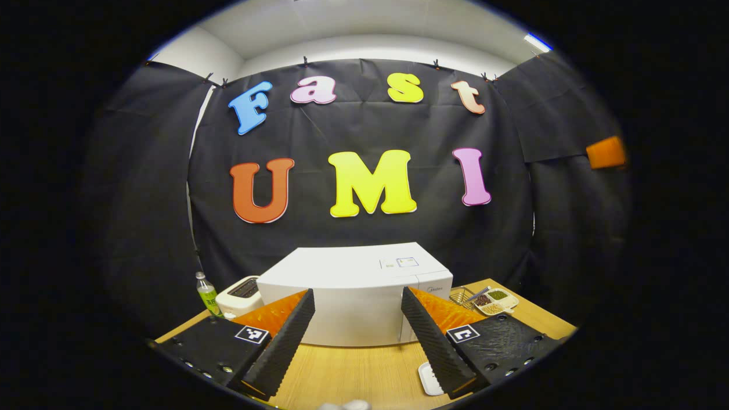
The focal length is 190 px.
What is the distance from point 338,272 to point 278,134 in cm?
69.0

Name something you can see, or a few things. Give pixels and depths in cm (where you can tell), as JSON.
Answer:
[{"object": "wire basket", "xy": [459, 296]}, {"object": "wooden bench", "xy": [351, 375]}, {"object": "small green-labelled bottle", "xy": [207, 294]}, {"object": "white microwave oven", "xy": [354, 299], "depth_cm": 28.7}, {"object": "white toaster", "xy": [238, 296], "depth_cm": 33.0}]

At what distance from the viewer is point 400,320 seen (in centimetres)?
29.8

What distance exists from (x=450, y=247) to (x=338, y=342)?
1.988ft

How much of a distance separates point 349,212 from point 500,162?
78.6cm

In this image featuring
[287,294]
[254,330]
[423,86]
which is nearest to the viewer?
[254,330]

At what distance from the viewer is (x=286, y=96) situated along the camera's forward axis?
2.280 ft

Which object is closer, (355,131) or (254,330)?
(254,330)

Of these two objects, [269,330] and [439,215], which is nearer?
[269,330]

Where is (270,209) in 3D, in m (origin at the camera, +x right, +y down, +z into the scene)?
(-0.371, 0.021, 0.668)

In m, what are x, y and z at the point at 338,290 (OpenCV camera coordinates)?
(-0.045, 0.165, 0.284)

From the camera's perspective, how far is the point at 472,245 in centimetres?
70.9

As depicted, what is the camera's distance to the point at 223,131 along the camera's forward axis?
641 millimetres

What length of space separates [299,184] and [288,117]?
1.191 feet

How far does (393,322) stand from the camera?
298 millimetres

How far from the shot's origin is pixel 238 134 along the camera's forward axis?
661mm

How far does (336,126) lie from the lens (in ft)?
2.376

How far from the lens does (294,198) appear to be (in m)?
0.688
